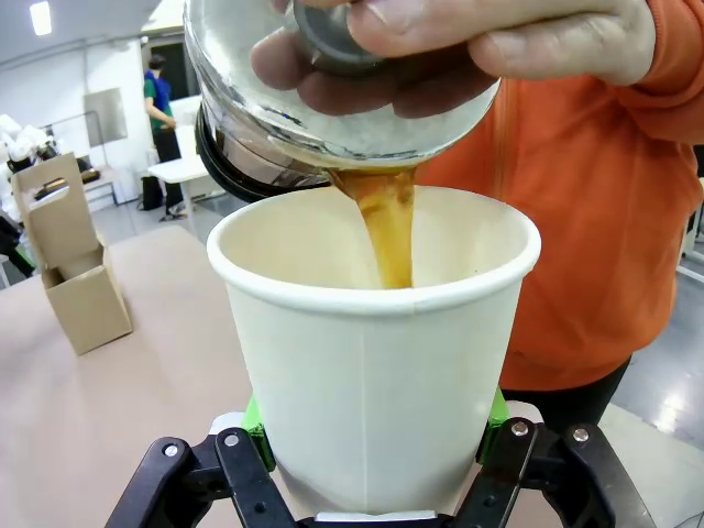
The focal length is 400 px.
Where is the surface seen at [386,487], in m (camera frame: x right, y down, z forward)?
(0.008, 0.052, 0.087)

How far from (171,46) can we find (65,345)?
21.154 feet

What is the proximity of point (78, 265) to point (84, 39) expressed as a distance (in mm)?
5856

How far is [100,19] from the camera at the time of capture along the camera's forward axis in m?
3.463

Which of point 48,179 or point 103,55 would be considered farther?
point 103,55

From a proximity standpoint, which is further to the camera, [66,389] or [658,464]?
[658,464]

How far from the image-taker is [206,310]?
0.467 meters

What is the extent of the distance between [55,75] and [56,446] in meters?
6.255

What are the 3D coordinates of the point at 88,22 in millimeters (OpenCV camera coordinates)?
(-3217, -3073, 3399)

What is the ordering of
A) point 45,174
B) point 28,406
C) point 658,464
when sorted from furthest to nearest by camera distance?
1. point 658,464
2. point 45,174
3. point 28,406

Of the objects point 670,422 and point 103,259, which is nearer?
point 103,259

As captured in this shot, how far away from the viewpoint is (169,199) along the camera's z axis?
4005 millimetres

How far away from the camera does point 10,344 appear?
0.416 metres

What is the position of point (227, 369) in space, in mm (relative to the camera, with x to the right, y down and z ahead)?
(-119, 90, 363)

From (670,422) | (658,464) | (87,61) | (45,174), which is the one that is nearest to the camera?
(45,174)

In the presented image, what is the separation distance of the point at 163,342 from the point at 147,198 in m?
4.686

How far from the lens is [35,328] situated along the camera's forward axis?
454 millimetres

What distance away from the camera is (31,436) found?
27.1 centimetres

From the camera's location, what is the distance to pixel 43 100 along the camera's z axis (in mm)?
4070

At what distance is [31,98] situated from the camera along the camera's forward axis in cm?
392.9

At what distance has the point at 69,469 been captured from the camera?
24.4 centimetres

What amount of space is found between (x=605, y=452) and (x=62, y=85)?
6.499 m

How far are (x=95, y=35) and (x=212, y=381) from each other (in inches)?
238.19
